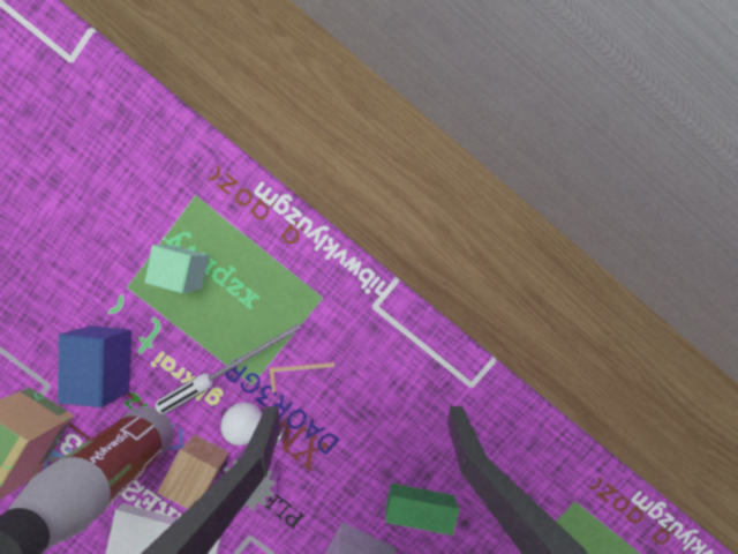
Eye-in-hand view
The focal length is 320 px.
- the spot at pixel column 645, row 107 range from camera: 15.4 inches.
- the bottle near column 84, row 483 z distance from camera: 7.4 inches.
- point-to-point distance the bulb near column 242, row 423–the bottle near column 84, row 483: 3.5 inches.
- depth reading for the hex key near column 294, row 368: 10.0 inches.
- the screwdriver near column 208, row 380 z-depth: 9.8 inches.
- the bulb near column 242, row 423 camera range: 9.2 inches.
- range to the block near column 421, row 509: 9.9 inches.
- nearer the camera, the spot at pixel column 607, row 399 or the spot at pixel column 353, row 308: The spot at pixel column 353, row 308.
